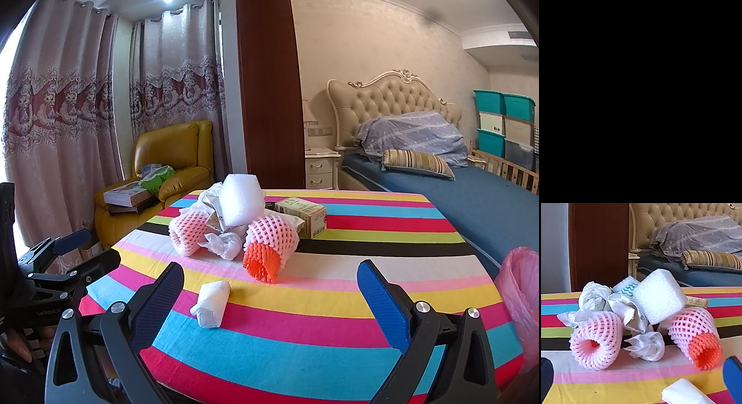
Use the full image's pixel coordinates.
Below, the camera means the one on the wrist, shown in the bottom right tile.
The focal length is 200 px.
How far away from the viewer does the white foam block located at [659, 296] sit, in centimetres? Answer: 30.4 cm
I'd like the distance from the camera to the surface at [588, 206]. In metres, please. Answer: 0.771 m
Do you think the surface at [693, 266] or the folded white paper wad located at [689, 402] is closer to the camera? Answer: the folded white paper wad located at [689, 402]
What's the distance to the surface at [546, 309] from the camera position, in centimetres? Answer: 49.7 cm
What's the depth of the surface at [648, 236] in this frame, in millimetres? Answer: 2061 mm
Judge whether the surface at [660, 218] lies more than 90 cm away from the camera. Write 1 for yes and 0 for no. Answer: 1
